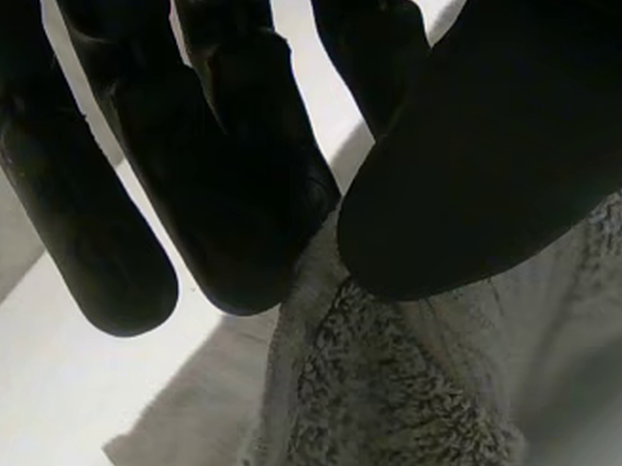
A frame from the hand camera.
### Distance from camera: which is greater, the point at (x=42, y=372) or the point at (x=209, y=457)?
The point at (x=42, y=372).

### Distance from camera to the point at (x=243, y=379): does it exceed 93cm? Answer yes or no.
No.

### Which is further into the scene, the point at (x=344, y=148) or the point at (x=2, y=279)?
The point at (x=2, y=279).

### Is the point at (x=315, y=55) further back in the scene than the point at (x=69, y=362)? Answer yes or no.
Yes.

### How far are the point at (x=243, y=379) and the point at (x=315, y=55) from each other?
Around 34.4cm.

